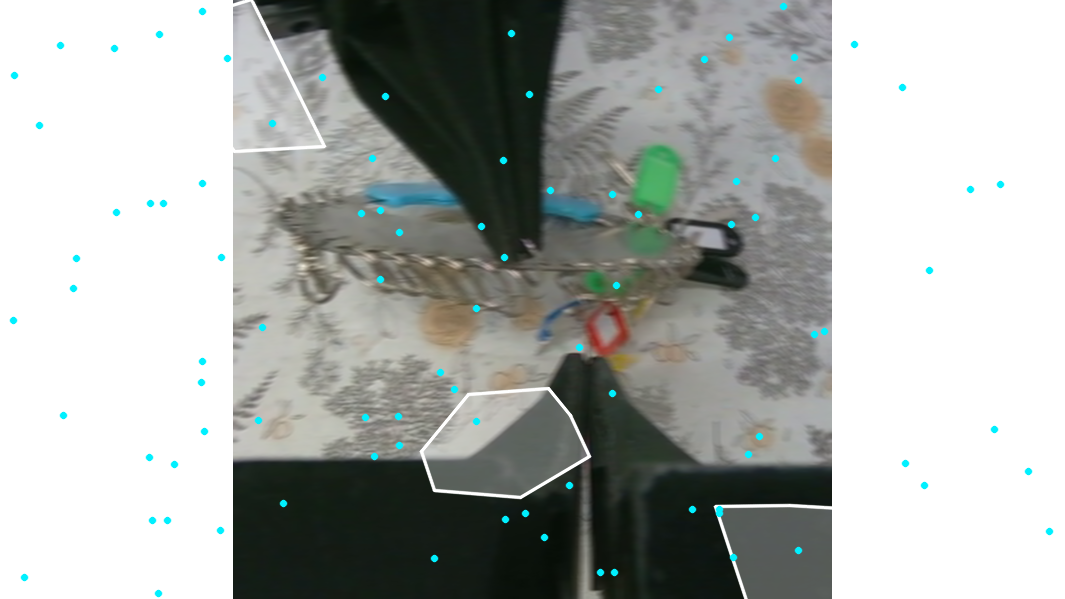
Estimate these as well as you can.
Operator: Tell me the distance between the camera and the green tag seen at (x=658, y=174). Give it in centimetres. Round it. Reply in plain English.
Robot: 32 cm.
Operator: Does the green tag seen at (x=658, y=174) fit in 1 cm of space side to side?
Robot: No.
